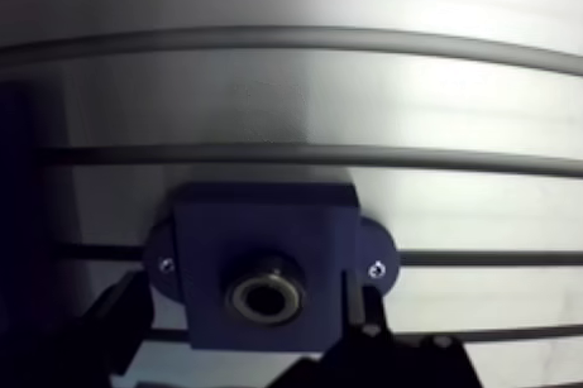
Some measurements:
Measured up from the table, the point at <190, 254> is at 1in.
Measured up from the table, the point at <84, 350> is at 4in.
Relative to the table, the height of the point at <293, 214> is 1in.
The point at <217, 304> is 1in above the table.
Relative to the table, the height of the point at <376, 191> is 0in.
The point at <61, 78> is 0in above the table.
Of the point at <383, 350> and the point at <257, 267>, the point at <257, 267> is lower.
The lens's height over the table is 8in.
